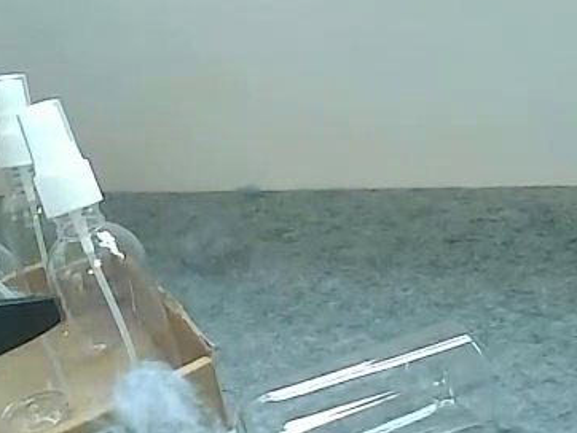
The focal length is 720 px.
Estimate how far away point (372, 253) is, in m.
0.407
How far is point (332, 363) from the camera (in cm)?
33.4
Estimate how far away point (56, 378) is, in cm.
37.5
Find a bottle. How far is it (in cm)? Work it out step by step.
Location: (112, 301)
Edge pixels: (49, 255), (124, 228)
Apparent size = sqrt((124 - 49)**2 + (255 - 228)**2) = 80 px
Physical size ~ 3.2 cm
Distance = focal length * physical size / apparent size = 720 * 3.2 / 80 = 28.8 cm
